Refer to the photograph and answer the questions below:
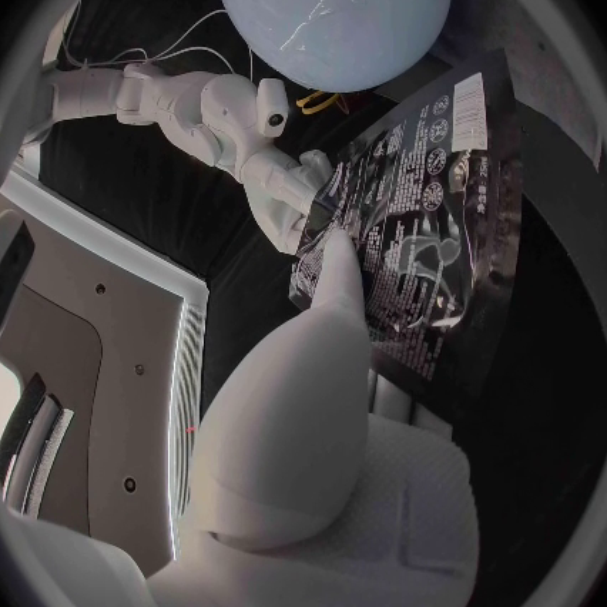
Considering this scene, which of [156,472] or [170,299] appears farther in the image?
[170,299]

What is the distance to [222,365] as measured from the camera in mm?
1077

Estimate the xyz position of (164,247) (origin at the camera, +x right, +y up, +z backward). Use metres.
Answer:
(-1.049, 0.345, -1.229)

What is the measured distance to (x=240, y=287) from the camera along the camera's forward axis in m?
1.174

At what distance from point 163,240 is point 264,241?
0.800 meters

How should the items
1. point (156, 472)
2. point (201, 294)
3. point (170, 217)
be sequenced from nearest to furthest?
1. point (156, 472)
2. point (170, 217)
3. point (201, 294)

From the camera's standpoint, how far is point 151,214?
1.005 meters

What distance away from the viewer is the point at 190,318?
132.8 cm

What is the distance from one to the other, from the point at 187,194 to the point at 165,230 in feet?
1.026

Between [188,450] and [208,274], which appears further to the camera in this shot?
[208,274]

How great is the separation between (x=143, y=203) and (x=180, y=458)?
128.4cm

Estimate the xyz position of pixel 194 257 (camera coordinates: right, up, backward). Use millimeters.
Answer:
(-861, 296, -1384)

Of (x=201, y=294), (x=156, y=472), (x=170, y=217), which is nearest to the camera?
(x=156, y=472)

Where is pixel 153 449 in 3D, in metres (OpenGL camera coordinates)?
(-0.875, -0.678, -0.801)

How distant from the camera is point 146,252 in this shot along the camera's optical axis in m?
1.180

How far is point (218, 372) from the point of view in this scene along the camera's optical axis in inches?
42.74

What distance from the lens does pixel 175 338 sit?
119.1 cm

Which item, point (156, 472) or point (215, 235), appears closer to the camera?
point (156, 472)

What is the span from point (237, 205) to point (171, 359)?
3.061 feet

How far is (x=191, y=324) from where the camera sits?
1317 mm

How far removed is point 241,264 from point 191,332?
22.29 inches

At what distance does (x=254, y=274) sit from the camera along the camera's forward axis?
110.3 cm

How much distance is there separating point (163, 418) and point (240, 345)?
0.649 m
